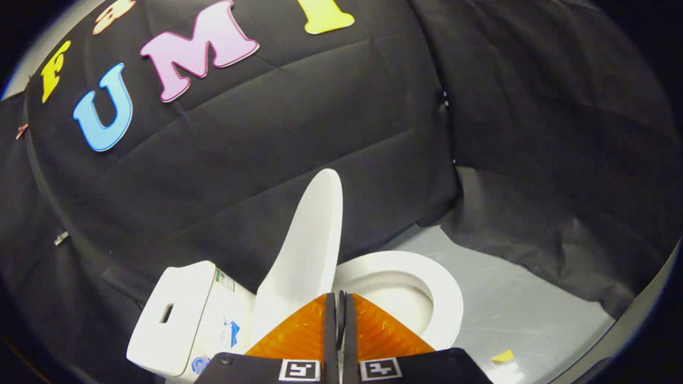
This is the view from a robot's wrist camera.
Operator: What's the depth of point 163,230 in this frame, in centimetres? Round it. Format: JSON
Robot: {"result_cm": 75}
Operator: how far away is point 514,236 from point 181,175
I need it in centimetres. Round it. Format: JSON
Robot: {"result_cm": 125}
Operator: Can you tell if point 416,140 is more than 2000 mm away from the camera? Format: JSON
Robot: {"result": false}
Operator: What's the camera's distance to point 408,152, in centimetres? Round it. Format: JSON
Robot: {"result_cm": 85}
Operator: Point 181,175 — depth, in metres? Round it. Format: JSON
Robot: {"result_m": 0.69}
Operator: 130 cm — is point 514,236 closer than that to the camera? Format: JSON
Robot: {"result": true}
